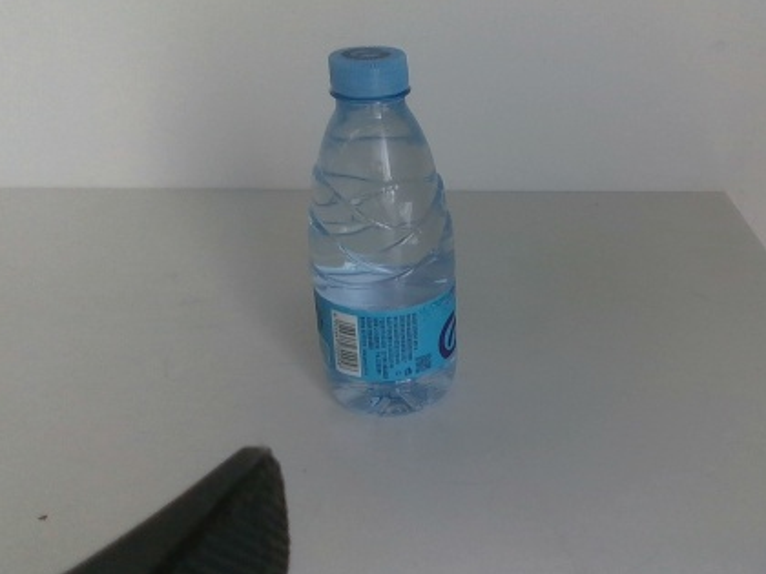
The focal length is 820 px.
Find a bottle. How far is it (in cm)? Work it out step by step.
Position in the image: (380, 219)
Edges: (373, 49), (387, 415)
Size in the image = sqrt((387 - 373)^2 + (415 - 49)^2) = 366 px
Physical size ≈ 16.6 cm
Distance from the camera = focal length * physical size / size in the image = 820 * 16.6 / 366 = 37.2 cm
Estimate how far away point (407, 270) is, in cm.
36.0
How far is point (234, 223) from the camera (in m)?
0.599
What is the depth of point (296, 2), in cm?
58.5
